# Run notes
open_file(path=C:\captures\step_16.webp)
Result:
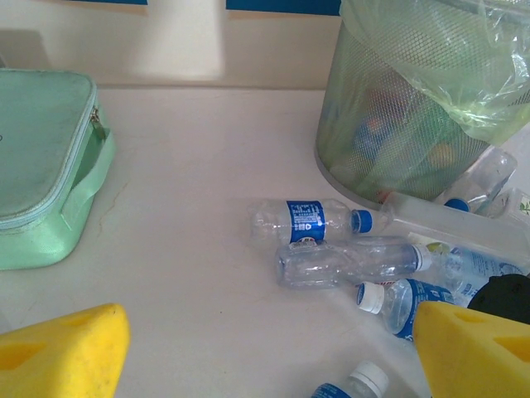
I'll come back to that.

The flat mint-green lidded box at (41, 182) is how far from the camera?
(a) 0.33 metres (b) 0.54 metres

(a) 0.33 metres

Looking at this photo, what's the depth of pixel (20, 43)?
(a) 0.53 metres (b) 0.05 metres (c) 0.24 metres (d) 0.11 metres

(a) 0.53 metres

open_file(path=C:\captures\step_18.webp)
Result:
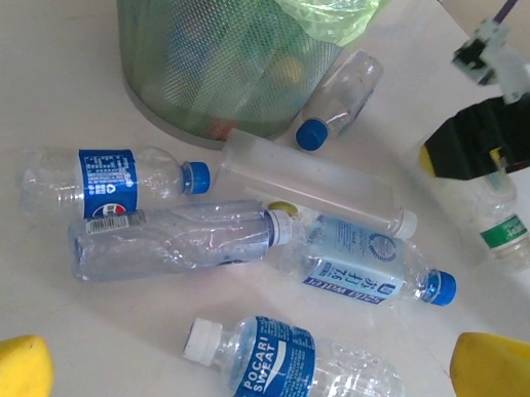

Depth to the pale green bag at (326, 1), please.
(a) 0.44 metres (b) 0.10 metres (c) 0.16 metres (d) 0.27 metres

(d) 0.27 metres

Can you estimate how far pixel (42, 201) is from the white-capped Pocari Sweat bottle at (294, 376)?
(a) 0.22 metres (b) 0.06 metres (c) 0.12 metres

(a) 0.22 metres

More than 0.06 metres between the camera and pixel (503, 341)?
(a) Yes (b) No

(a) Yes

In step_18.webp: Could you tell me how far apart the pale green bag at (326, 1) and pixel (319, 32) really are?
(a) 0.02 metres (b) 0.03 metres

(b) 0.03 metres

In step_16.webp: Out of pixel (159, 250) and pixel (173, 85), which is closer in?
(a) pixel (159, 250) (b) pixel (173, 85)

(a) pixel (159, 250)

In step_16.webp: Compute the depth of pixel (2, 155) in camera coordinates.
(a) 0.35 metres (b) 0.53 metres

(a) 0.35 metres

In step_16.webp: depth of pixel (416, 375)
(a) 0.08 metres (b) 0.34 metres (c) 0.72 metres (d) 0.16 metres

(b) 0.34 metres

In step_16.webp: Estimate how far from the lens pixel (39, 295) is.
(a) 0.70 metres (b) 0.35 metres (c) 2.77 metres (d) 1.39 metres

(b) 0.35 metres

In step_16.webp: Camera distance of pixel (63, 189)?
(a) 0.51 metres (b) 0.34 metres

(b) 0.34 metres

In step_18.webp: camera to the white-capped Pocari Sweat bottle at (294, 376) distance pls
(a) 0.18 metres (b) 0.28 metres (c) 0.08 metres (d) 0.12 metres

(b) 0.28 metres

